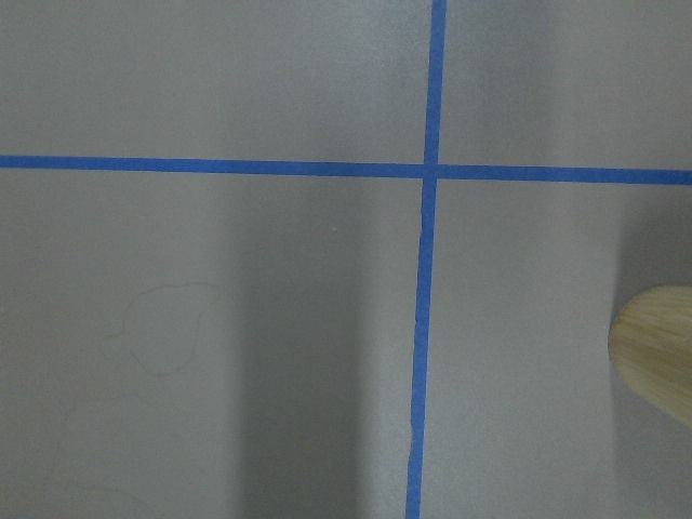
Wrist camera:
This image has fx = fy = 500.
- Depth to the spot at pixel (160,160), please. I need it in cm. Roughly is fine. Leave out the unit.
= 38
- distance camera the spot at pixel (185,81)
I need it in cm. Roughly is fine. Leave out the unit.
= 38
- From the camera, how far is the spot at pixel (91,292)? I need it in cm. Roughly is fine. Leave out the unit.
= 38
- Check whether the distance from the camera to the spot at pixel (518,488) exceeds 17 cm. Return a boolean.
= True
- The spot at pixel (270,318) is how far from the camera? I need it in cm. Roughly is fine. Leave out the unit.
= 37
